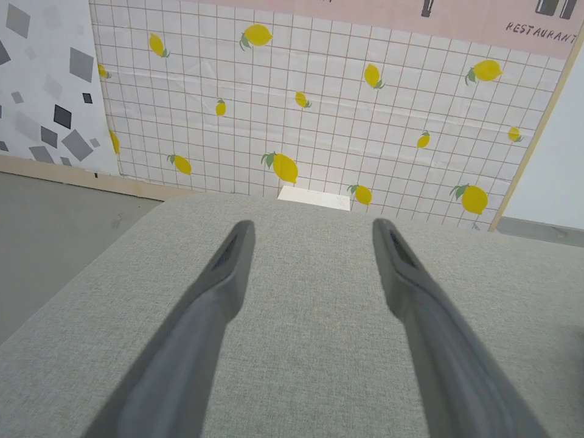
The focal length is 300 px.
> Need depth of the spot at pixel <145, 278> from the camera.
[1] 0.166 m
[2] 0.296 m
[2]
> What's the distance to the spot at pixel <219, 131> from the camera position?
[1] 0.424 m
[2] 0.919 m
[2]
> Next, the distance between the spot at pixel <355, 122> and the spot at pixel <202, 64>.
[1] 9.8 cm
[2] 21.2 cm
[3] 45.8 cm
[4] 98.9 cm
[3]
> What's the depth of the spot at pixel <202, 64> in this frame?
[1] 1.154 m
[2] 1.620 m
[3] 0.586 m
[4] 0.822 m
[4]
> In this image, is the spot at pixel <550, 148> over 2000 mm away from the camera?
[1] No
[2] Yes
[1]
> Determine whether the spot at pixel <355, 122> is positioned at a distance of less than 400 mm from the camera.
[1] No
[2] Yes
[1]
